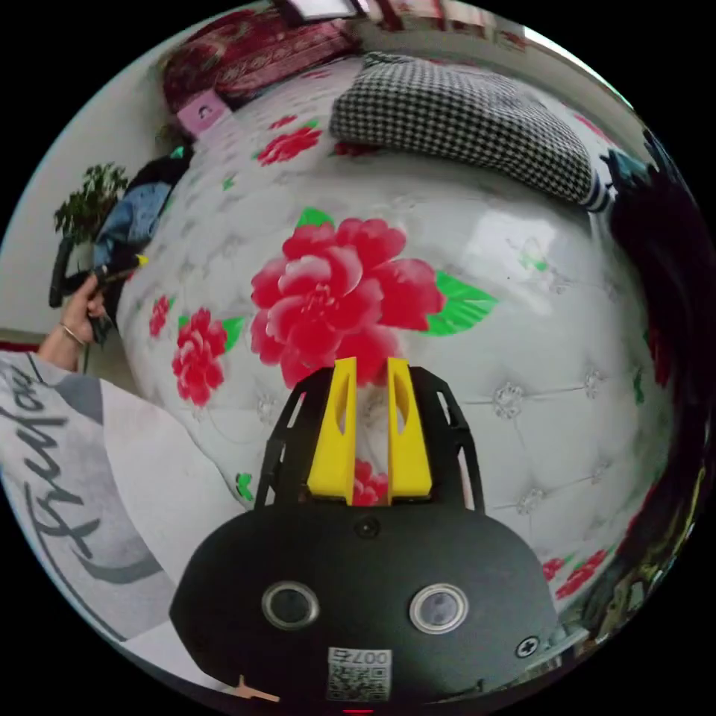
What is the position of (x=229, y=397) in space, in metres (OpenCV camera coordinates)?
(-0.155, 0.039, 0.230)

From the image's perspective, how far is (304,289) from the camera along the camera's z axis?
0.707 ft

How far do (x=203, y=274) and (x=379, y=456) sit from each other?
0.360 metres

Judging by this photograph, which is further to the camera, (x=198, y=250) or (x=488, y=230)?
(x=198, y=250)

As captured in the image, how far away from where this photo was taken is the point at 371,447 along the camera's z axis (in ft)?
0.613

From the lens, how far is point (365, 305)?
0.199m

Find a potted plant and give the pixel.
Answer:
(89, 198)

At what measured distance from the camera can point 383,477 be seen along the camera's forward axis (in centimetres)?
18.3

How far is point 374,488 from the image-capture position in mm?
183

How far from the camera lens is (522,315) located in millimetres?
164

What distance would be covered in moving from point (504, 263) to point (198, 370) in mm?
401

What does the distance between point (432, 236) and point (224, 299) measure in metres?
0.272

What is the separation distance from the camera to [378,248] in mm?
201

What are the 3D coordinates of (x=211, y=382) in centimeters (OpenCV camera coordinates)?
(-19.1, 2.2, 24.0)

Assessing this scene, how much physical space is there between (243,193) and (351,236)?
26.0cm

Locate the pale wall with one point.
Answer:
[30, 268]

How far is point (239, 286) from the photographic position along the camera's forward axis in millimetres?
240

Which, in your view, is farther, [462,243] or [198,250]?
[198,250]
